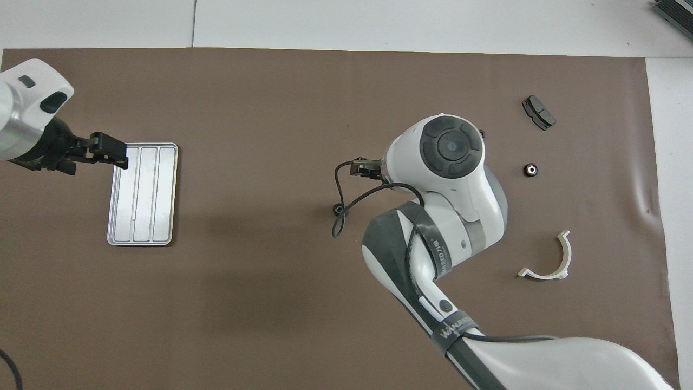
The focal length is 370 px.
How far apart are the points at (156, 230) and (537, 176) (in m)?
0.90
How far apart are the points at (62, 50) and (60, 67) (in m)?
0.05
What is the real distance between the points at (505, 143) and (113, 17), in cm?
103.1
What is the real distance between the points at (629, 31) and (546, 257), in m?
0.62
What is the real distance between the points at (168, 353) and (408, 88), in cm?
83.0
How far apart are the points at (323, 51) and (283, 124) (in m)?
0.21
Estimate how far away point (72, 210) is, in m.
0.87
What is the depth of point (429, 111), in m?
0.91
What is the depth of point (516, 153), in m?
0.90
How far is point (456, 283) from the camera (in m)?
0.85
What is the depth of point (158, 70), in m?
0.92
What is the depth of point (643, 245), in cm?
86.5
